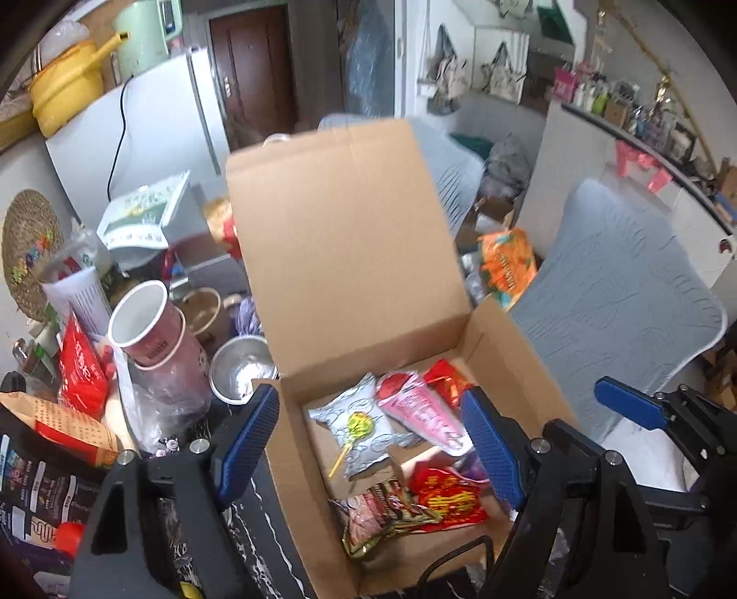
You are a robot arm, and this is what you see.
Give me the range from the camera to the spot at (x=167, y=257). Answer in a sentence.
The camera sees the spot at (x=167, y=257) at a depth of 283 millimetres.
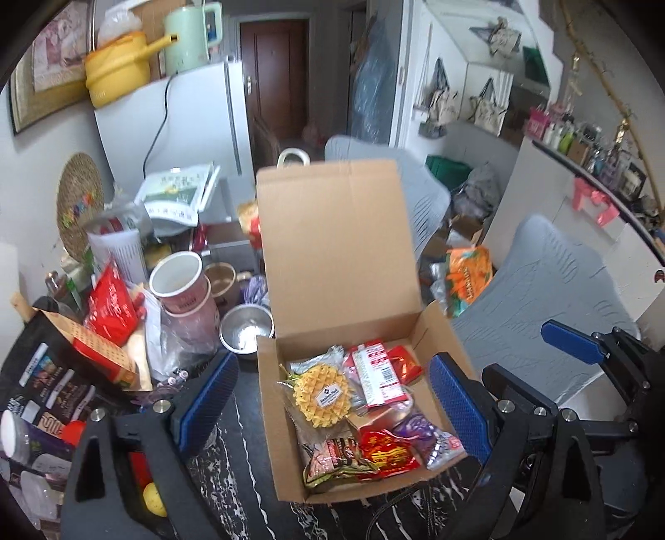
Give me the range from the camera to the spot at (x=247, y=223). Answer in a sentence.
The camera sees the spot at (x=247, y=223) at a depth of 348 millimetres.
